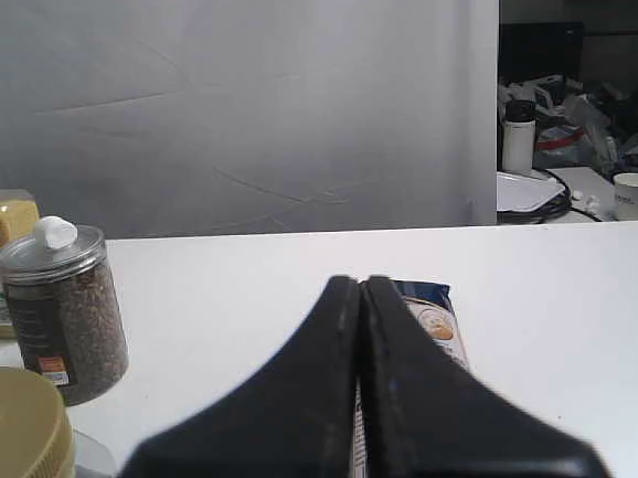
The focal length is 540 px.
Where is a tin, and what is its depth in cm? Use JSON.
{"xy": [86, 329], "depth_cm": 41.8}
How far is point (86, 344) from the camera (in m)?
0.420
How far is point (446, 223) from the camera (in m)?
0.969
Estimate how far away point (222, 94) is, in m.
0.893
